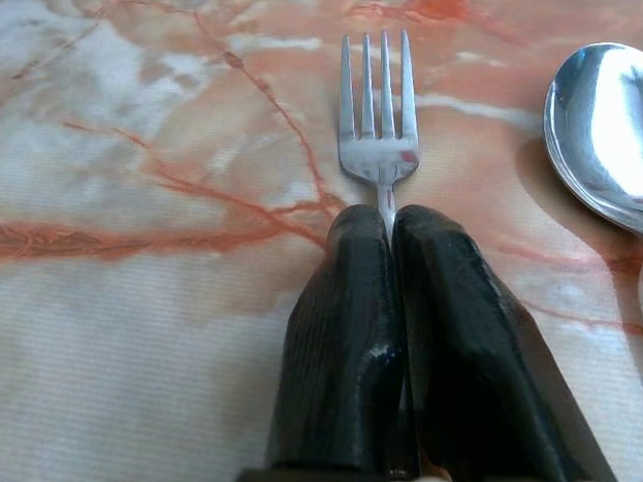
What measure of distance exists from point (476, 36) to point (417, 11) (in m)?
0.030

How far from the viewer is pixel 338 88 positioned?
0.147 m

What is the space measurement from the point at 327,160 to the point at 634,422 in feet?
0.325

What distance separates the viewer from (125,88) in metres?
0.151

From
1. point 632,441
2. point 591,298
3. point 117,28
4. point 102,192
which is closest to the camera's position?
point 632,441

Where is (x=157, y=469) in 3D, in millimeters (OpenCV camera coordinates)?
(-32, 44, 82)

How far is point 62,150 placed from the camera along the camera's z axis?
0.132 metres

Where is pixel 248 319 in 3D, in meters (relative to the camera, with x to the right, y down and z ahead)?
(-0.017, 0.018, 0.099)

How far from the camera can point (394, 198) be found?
126 millimetres

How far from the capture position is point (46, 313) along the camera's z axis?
0.332ft

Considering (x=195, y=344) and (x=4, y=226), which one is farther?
(x=4, y=226)

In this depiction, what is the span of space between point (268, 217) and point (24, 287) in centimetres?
6.4

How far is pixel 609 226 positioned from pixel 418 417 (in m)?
0.078

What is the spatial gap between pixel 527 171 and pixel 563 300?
0.036 m

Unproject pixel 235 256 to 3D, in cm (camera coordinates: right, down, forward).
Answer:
(-2.2, 0.4, 10.9)

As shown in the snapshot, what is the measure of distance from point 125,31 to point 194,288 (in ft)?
0.432

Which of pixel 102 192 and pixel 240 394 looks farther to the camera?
pixel 102 192

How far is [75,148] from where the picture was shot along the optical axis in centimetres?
13.3

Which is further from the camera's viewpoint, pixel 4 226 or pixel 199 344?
pixel 4 226

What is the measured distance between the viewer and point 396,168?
0.130 m

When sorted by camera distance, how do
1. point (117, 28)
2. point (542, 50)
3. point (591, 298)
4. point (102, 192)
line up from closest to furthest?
point (591, 298) → point (102, 192) → point (542, 50) → point (117, 28)

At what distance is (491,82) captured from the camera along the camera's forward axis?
136mm

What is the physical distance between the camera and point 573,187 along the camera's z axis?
119 mm
